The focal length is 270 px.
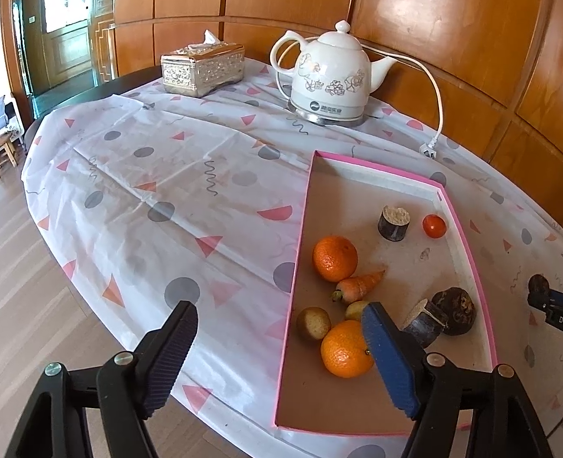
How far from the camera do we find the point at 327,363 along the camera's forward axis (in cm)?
16.1

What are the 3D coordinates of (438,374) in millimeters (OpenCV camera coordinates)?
(48, 44, 62)

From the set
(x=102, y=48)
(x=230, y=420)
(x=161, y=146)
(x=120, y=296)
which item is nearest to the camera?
(x=230, y=420)

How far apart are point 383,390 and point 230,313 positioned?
0.14 m

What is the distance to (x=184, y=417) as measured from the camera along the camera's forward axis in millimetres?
530

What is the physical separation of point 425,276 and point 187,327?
0.24 m

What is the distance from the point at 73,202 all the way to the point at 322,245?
303mm

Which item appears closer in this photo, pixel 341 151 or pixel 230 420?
pixel 230 420

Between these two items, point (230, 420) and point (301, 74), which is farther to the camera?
point (301, 74)

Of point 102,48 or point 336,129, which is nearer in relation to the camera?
point 336,129

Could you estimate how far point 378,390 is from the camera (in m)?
0.17

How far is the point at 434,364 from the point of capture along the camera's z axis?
0.07m

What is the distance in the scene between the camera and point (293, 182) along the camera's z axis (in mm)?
324

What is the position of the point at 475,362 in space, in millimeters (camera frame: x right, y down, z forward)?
(181, 123, 175)

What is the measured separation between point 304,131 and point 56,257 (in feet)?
1.32

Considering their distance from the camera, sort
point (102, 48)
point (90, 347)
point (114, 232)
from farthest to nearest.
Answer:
point (102, 48) > point (90, 347) > point (114, 232)

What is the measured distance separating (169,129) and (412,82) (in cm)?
48.6

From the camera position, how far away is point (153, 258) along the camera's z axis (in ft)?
0.73

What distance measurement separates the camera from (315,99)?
0.43 m

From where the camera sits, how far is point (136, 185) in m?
0.29

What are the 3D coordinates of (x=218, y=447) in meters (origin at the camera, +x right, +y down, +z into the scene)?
(-0.156, 0.545, 0.485)

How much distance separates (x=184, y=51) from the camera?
44.7cm

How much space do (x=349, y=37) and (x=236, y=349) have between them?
497 mm
